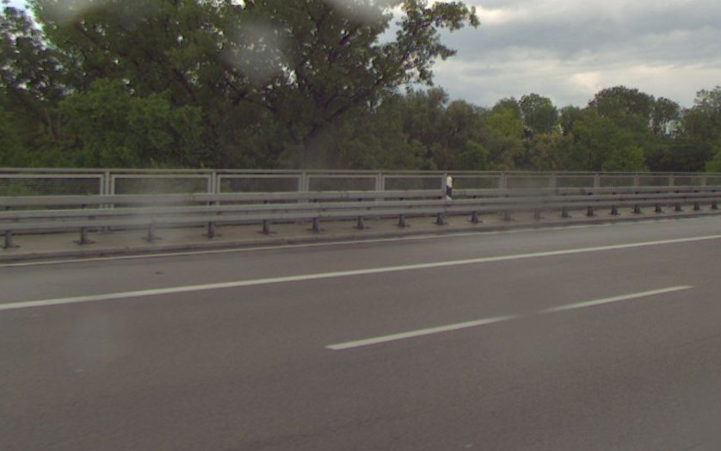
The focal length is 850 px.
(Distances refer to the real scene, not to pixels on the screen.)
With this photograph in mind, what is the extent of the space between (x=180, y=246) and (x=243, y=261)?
246 cm

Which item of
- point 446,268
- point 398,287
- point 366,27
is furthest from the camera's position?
point 366,27

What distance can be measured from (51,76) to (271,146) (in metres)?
17.5

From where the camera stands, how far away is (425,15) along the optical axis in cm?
3447

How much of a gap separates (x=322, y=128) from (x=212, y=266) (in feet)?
72.6

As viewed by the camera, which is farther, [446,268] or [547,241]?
[547,241]

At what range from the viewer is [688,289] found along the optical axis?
10760 mm

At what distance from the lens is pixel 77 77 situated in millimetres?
40414

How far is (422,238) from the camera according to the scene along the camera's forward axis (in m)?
18.1

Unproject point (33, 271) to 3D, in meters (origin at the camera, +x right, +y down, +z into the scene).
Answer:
(-4.70, 0.63, 12.27)

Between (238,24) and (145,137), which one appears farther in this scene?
(238,24)

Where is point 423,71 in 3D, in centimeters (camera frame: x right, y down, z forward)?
(260, -614, 3510)

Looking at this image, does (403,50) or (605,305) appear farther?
(403,50)

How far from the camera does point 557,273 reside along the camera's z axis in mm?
12314

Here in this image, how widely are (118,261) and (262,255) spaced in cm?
242

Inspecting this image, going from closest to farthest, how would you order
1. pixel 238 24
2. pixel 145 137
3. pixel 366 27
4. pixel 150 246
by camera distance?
pixel 150 246, pixel 145 137, pixel 238 24, pixel 366 27

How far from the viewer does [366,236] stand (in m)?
18.7

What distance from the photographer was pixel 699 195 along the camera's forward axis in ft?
97.5

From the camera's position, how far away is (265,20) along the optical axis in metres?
30.5

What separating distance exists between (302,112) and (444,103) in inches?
1158

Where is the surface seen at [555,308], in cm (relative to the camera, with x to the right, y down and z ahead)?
(208, 85, 923)

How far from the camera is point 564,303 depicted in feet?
31.8

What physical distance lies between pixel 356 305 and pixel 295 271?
10.4 feet
